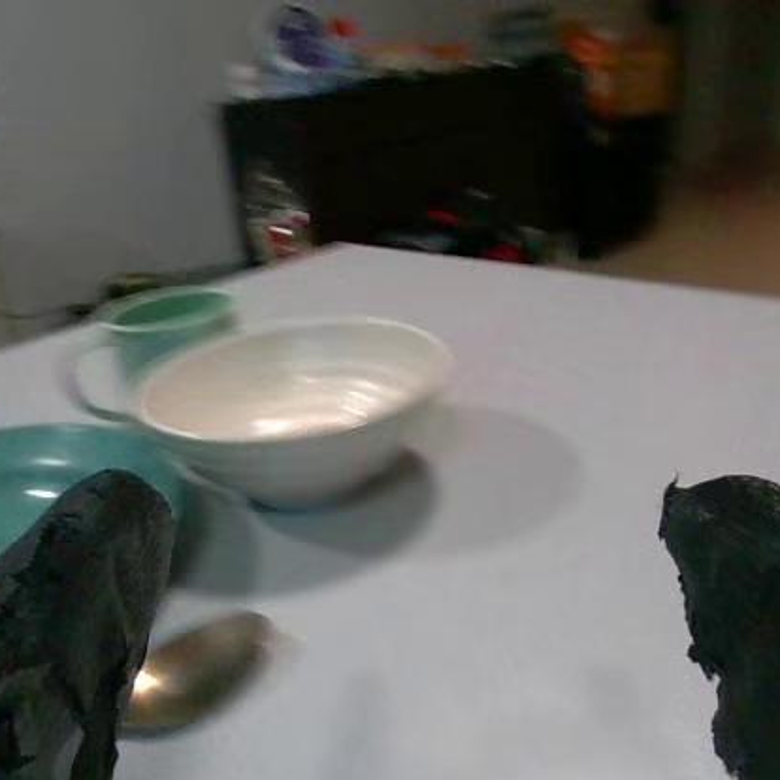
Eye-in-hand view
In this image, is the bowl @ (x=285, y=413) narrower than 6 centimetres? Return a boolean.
false
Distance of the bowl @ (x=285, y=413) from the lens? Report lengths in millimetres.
approx. 417 millimetres
